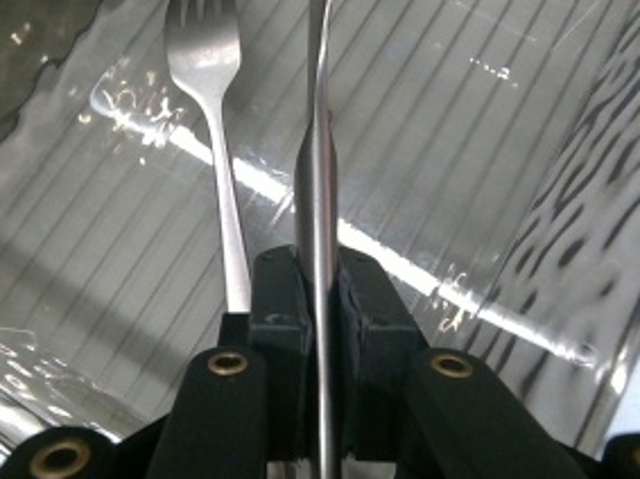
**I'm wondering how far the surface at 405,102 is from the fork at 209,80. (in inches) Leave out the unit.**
2.7

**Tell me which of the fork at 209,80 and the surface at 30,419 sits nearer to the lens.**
surface at 30,419

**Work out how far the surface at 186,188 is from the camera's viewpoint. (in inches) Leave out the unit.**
6.2

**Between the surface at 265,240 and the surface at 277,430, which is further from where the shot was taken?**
surface at 265,240

